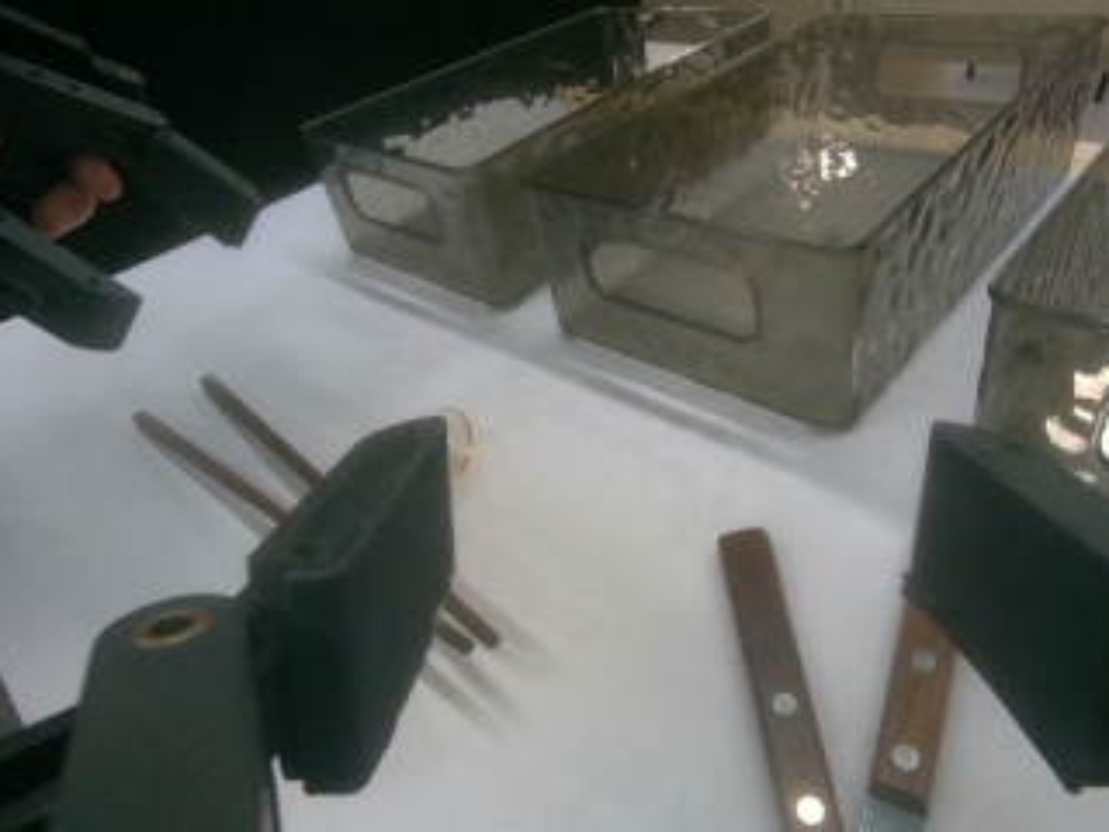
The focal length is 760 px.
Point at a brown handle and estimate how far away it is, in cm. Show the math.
Pixel: (909, 736)
Edges: (884, 701), (945, 713)
Apparent size = sqrt((945 - 884)^2 + (713 - 701)^2) = 62 px
Real size ≈ 1.4 cm
Distance = focal length * real size / apparent size = 760 * 1.4 / 62 = 17.2 cm
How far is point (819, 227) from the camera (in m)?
0.398
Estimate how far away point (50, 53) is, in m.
0.251
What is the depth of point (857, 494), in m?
0.255
